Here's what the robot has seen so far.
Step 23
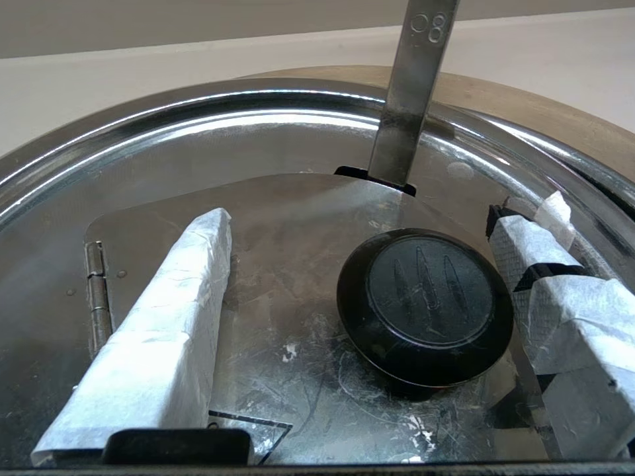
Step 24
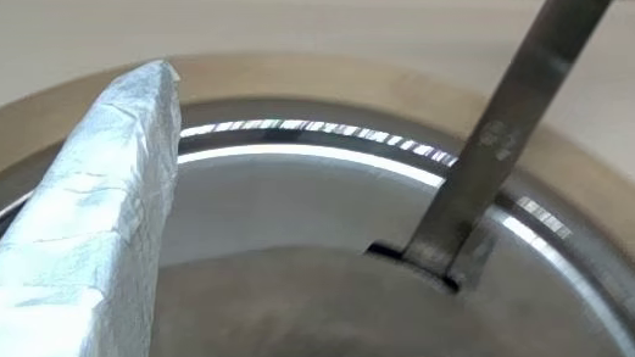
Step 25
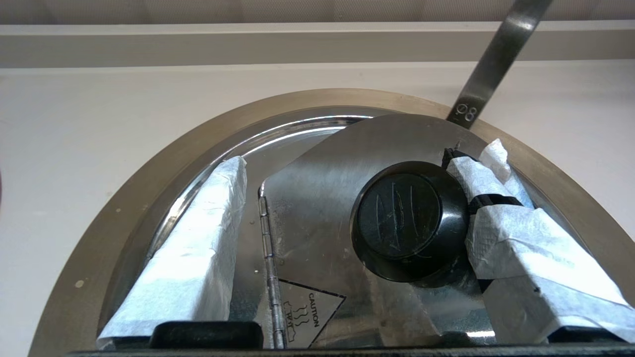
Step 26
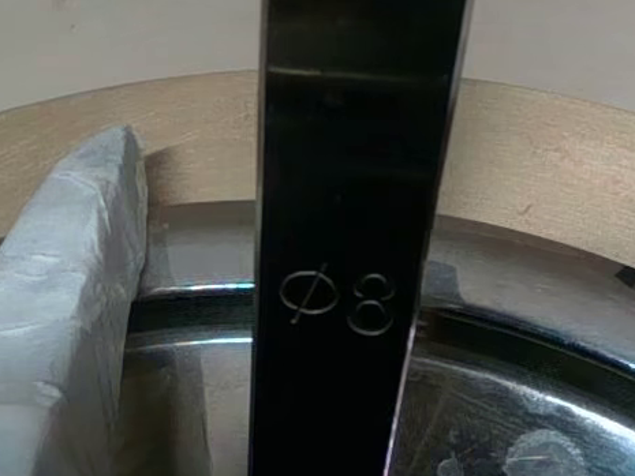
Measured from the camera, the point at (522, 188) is 11 centimeters away.
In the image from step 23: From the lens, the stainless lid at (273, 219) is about 13 centimeters away.
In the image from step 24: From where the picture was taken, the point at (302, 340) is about 23 centimeters away.
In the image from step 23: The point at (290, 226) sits 12 centimeters from the camera.
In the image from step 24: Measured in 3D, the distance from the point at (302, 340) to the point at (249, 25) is 13 centimeters.
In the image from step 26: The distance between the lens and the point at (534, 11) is 14 centimeters.
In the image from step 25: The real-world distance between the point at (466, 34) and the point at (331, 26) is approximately 11 centimeters.
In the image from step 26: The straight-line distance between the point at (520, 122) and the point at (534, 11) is 3 centimeters.
